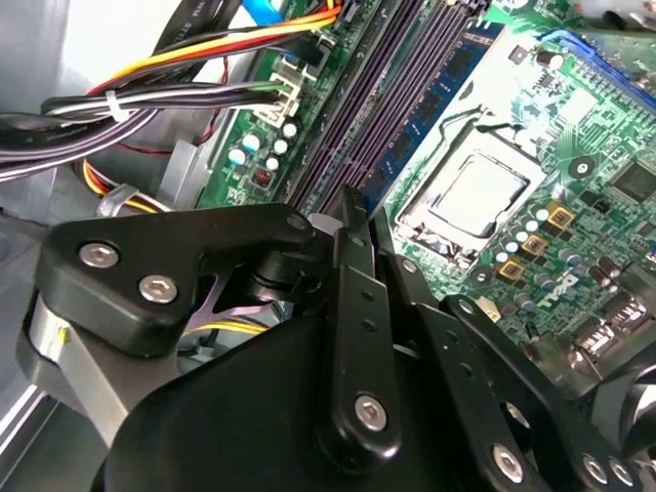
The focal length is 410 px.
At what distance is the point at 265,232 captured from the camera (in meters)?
0.107

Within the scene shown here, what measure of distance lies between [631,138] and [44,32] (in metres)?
0.276

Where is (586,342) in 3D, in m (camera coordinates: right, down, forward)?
(0.159, 0.061, 0.247)

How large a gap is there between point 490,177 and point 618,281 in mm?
107

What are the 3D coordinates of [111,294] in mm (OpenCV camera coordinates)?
(-37, 9, 69)

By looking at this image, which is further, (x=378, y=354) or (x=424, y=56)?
(x=424, y=56)

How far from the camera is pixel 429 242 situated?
0.214 meters

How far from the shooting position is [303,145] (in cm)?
18.4

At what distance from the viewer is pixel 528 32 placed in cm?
16.4

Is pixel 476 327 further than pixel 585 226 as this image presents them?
No

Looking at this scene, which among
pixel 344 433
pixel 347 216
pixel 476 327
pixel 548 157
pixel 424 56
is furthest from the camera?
pixel 548 157

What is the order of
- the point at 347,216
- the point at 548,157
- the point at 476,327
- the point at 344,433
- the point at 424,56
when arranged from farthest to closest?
the point at 548,157 > the point at 424,56 > the point at 347,216 > the point at 476,327 > the point at 344,433

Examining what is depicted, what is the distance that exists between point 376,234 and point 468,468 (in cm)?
9.1

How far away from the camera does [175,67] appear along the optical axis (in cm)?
12.7

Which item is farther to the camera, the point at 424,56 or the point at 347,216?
the point at 424,56

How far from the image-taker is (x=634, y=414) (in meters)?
0.187

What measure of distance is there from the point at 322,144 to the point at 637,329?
0.211 meters

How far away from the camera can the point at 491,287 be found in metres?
0.232

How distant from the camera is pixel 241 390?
0.220 ft

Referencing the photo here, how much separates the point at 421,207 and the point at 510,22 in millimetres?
86

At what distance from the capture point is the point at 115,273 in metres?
0.073

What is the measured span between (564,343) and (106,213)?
0.267 metres

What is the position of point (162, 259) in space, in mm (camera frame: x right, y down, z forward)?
(-33, 3, 81)
